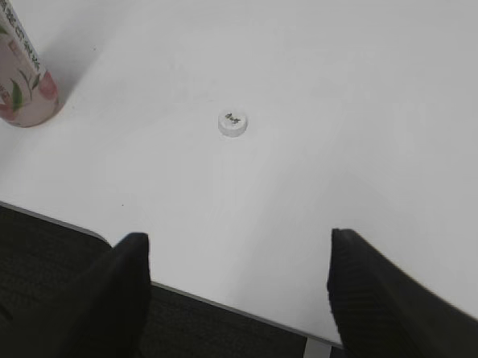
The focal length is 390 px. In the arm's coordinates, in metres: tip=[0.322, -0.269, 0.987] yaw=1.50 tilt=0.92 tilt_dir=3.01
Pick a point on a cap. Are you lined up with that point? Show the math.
Cap: pixel (232, 122)
Where the gripper would land if lowered straight down: (218, 342)
Gap right in the picture ≈ 0.012 m
Gap up in the picture ≈ 0.209 m
Picture right, in the arm's axes = (cos(yaw), sin(yaw)) = (cos(1.50), sin(1.50)) = (0.071, 0.997)
Picture up, in the arm's axes = (-sin(yaw), cos(yaw)) = (-0.997, 0.071)
Move = gap right × picture right + gap up × picture up = 0.012 × (0.071, 0.997) + 0.209 × (-0.997, 0.071) = (-0.208, 0.027) m
New position = tip + move = (0.322, -0.269) + (-0.208, 0.027) = (0.114, -0.242) m
Length of the move = √((-0.208)² + 0.027²) = 0.210 m
Lined up (within 0.02 m)? 0.210 ≥ 0.02, so no
